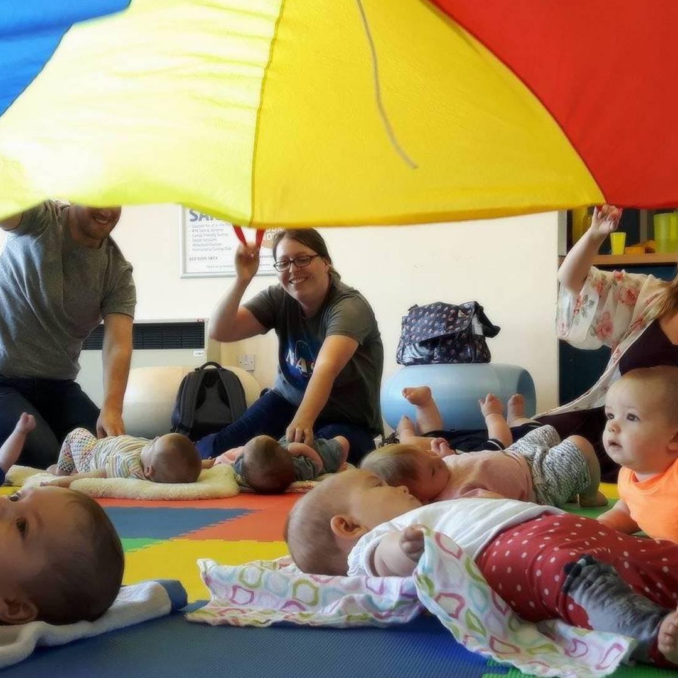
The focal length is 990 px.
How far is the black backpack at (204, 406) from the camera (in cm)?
357.8
